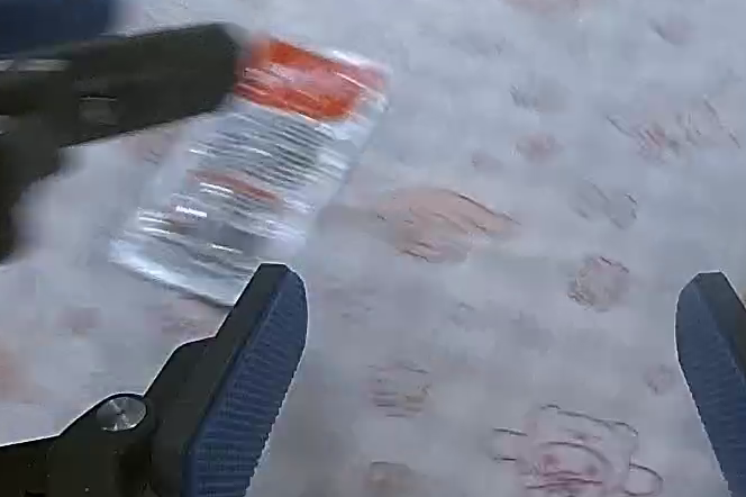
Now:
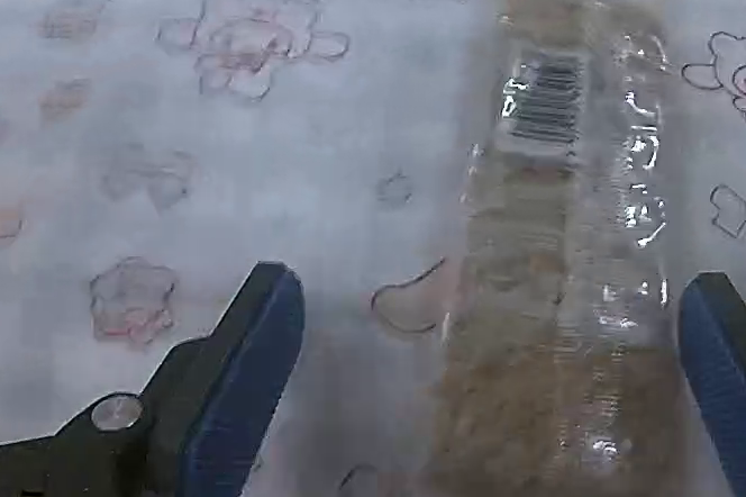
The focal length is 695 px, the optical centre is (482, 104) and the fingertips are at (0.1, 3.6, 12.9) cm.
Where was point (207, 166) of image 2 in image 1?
[646, 205]
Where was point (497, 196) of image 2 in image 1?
out of view
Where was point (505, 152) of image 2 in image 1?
out of view
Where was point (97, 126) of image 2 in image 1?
[566, 168]
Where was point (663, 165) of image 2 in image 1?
out of view
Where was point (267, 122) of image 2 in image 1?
[685, 182]
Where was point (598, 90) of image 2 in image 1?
out of view
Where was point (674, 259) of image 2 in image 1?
out of view
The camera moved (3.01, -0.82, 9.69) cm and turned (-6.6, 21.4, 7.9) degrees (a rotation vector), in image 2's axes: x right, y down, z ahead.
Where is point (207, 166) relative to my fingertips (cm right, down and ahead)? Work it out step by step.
Same point in image 1: (646, 205)
Lens distortion: too large to triangulate
Estimated depth ≈ 14.3 cm
Right of the camera ≈ -6.0 cm
Down from the camera ≈ 1.4 cm
From the fingertips = (right, down, depth) - fingertips = (-6.0, 1.4, 14.3) - (0.1, 3.6, 12.9) = (-6.1, -2.2, 1.4) cm
Between the fingers? no
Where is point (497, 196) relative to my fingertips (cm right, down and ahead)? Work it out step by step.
Same point in image 1: out of view, so can't triangulate
Estimated depth ≈ 13.8 cm
Right of the camera = (x - centre x) × depth / focal length = (497 - 482) × 13.8 / 695 = 0.3 cm
Down from the camera = (y - centre y) × depth / focal length = (196 - 104) × 13.8 / 695 = 1.8 cm
From the fingertips = (right, down, depth) - fingertips = (0.3, 1.8, 13.8) - (0.1, 3.6, 12.9) = (0.2, -1.8, 0.9) cm
Between the fingers? maybe
